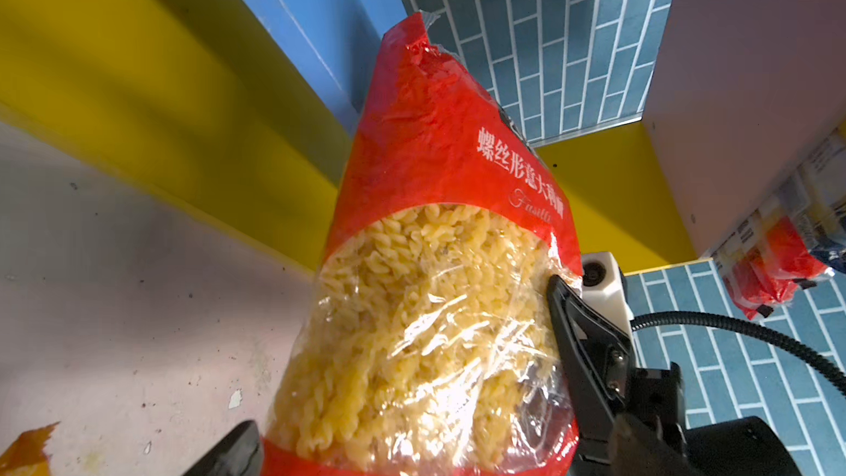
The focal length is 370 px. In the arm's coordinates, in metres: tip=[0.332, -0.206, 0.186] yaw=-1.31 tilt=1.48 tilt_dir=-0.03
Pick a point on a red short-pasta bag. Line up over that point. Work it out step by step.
Red short-pasta bag: at (423, 419)
Going straight down, the gripper lands at: (337, 445)
Gap right in the image ~ 0.016 m
Gap up in the image ~ 0.009 m
Image right, in the arm's axes = (cos(yaw), sin(yaw)) = (cos(-1.31), sin(-1.31)) = (0.258, -0.966)
Image up, in the arm's axes = (-sin(yaw), cos(yaw)) = (0.966, 0.258)
Move = gap right * image right + gap up * image up = 0.016 * (0.258, -0.966) + 0.009 * (0.966, 0.258) = (0.013, -0.013) m
New position = tip + move = (0.332, -0.206) + (0.013, -0.013) = (0.345, -0.219) m
Distance to move = sqrt(0.013**2 + (-0.013)**2) = 0.018 m
Already lined up (within 0.02 m)? 0.018 < 0.02, so yes
